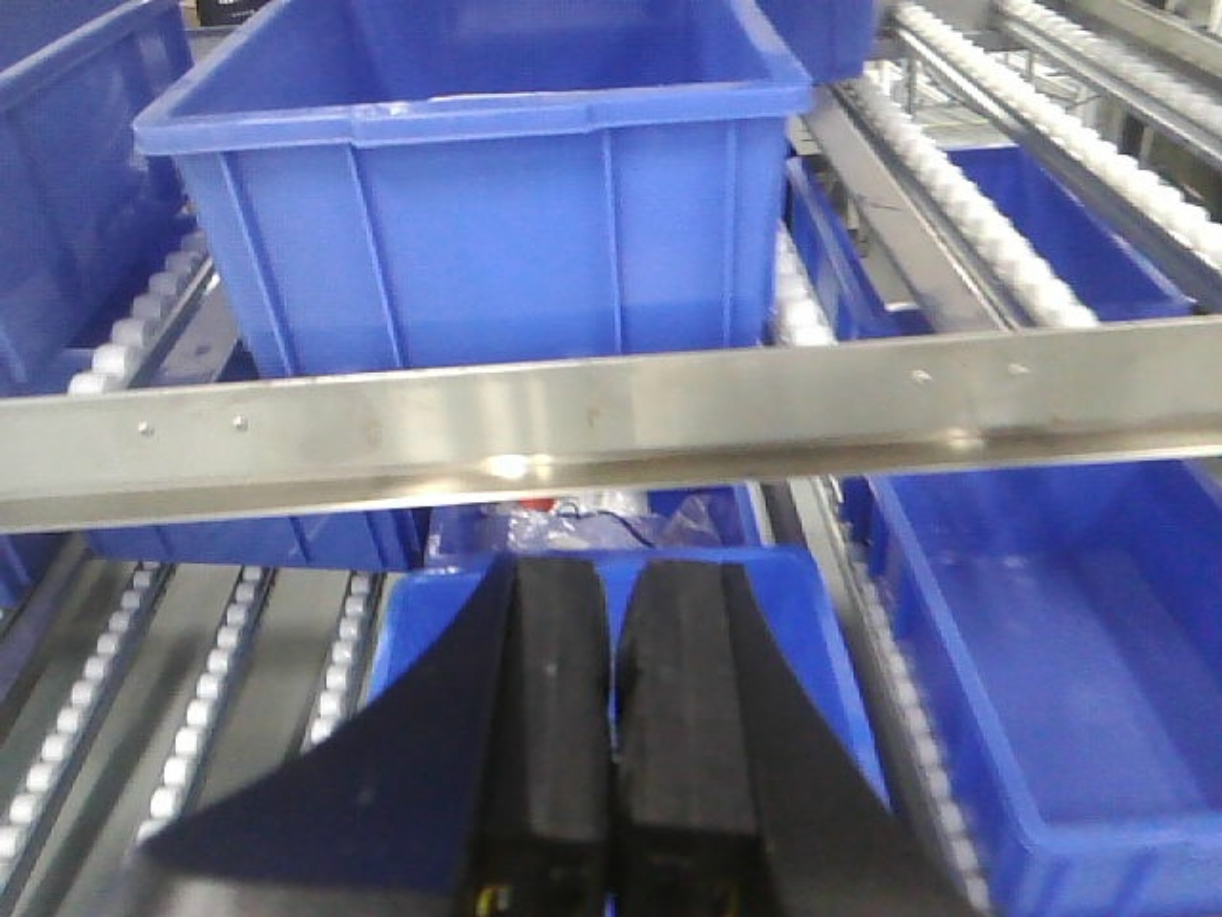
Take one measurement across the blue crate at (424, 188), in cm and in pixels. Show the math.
Physical size ≈ 32.9 cm
Edge pixels: (189, 188), (779, 188)
Size in the image = 779 - 189 = 590 px
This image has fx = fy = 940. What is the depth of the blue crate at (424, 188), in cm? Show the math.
Distance from the camera = focal length * physical size / size in the image = 940 * 32.9 / 590 = 52.4 cm
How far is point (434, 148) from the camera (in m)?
0.51
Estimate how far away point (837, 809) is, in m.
0.07
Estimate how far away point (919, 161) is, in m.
0.89
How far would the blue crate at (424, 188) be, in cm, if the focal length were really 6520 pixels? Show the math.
Distance from the camera = focal length * physical size / size in the image = 6520 * 32.9 / 590 = 363.6 cm
